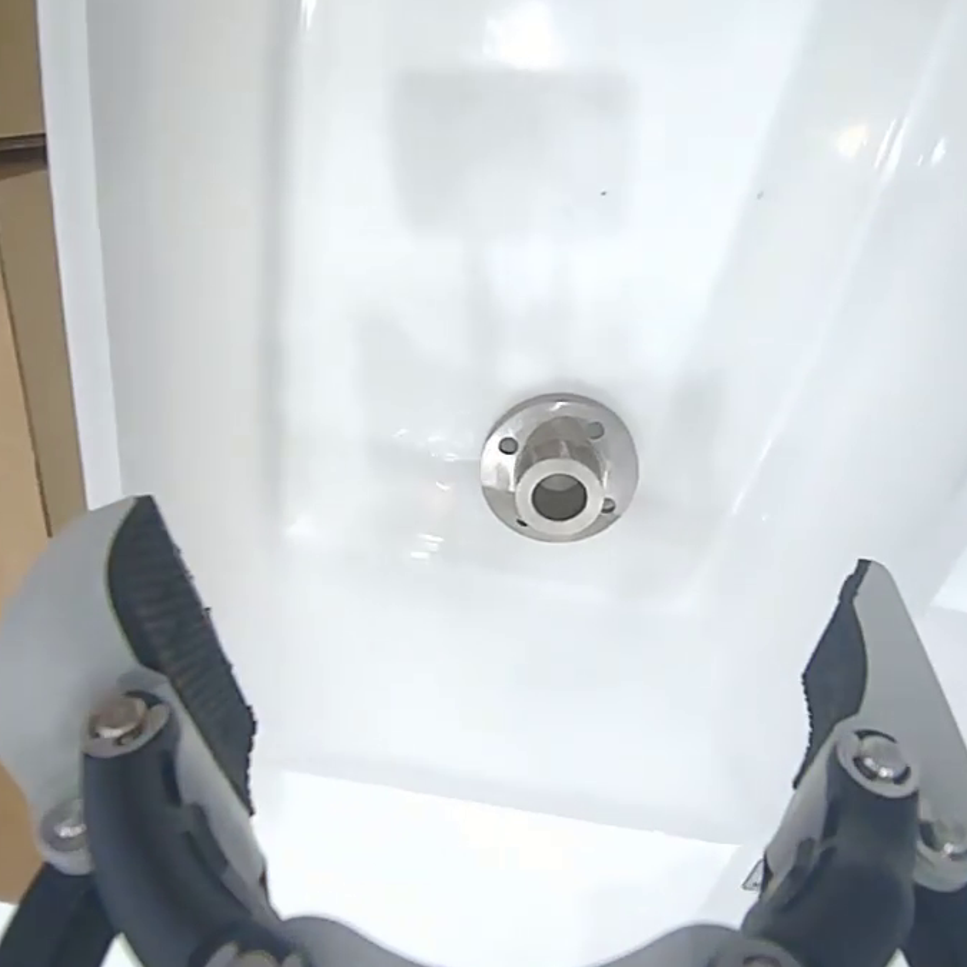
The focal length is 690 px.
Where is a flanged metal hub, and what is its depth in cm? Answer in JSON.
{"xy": [557, 465], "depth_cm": 22.4}
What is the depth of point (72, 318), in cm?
21.9
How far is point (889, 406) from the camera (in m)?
0.232
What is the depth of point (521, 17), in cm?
17.8
